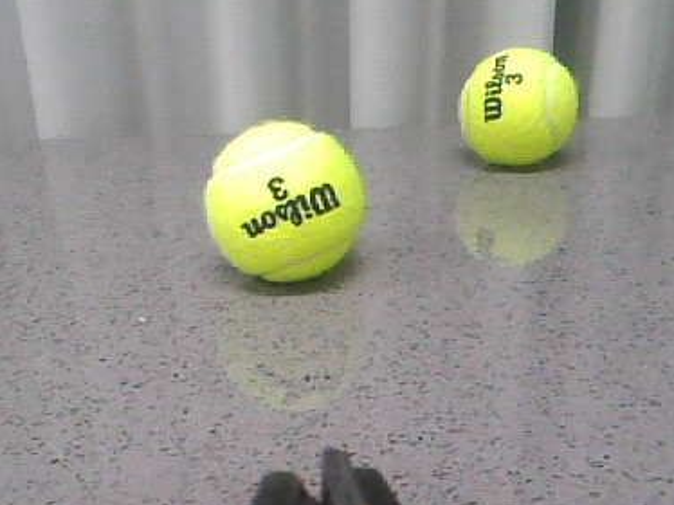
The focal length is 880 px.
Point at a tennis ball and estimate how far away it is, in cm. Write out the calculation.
Pixel: (285, 186)
Edge pixels: (285, 121), (285, 280)
Span in pixels = 280 - 121 = 159 px
Actual span ≈ 6.7 cm
Distance = focal length × actual span / span in pixels = 880 × 6.7 / 159 = 37.1 cm
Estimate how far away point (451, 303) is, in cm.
36.3
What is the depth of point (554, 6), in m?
0.632
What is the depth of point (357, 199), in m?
0.373
